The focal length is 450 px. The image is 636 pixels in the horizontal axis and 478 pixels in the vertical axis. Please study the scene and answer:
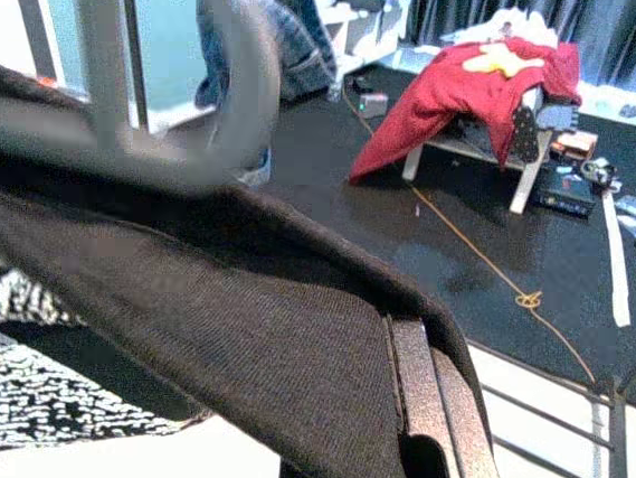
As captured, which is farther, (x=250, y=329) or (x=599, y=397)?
(x=599, y=397)

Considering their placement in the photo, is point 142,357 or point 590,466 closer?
point 142,357

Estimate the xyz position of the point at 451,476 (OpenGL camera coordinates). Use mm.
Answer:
(19, -34, -65)

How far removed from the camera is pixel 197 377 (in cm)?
7.0

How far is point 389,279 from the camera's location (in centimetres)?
9.2

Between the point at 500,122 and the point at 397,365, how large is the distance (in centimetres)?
153.9

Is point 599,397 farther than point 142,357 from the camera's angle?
Yes

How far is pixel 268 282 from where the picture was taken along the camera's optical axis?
0.305ft

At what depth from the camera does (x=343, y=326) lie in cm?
8.3

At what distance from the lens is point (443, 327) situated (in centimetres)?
8.8

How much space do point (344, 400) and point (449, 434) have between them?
0.02m

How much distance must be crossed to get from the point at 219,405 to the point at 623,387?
3.535 ft

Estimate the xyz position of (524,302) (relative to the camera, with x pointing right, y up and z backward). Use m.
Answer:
(0.605, -0.186, -1.320)

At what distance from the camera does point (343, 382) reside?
73 millimetres

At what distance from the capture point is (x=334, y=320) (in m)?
0.08

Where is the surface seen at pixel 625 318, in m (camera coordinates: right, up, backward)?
(0.900, -0.232, -1.311)

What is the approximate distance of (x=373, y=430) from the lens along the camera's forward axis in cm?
6.8

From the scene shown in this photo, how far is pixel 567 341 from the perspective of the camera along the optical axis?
47.52 inches

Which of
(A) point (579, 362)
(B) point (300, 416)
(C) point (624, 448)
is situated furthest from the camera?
(A) point (579, 362)

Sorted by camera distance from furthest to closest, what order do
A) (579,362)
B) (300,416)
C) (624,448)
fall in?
(579,362), (624,448), (300,416)

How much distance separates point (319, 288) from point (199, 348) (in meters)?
0.03
